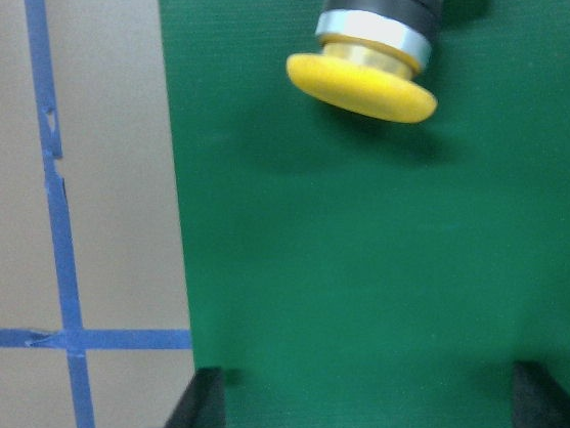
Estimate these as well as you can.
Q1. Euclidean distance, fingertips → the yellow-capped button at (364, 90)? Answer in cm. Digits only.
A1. 9.5

